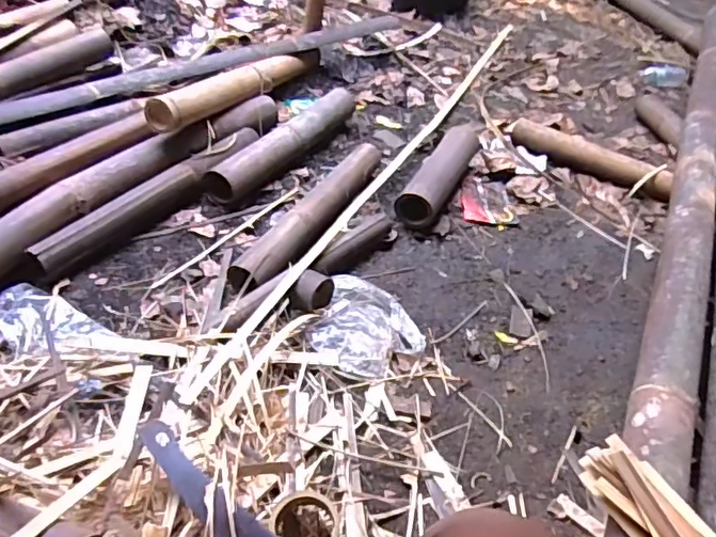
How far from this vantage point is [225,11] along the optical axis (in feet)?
5.894

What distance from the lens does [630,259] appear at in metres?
1.209

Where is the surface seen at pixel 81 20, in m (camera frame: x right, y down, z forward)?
(-0.631, -0.563, 1.430)

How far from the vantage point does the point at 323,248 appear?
1.094 m

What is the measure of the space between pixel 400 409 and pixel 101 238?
0.607m

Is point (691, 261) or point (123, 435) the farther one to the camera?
point (691, 261)

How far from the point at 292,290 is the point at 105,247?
359 millimetres

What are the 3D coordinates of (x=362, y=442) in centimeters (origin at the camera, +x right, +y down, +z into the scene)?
(0.6, 25.1, 85.0)

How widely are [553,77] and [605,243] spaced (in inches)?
32.24

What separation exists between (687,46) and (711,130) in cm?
107.3

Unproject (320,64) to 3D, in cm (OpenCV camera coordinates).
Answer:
(-10.1, -55.4, 168.5)

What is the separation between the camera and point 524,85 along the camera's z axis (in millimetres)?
1785

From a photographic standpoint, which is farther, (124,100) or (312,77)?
(312,77)

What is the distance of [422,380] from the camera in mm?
948

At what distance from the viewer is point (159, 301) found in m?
1.009

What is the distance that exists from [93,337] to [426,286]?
562mm

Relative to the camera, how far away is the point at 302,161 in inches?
53.83

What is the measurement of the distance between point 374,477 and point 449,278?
434 millimetres

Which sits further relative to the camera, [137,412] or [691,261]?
[691,261]

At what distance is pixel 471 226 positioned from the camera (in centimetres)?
125.2

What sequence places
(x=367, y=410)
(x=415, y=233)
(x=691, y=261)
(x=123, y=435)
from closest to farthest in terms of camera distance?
(x=123, y=435) → (x=367, y=410) → (x=691, y=261) → (x=415, y=233)

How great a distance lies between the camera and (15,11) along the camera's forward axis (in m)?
1.320

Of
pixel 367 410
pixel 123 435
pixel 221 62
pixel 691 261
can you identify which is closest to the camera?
pixel 123 435
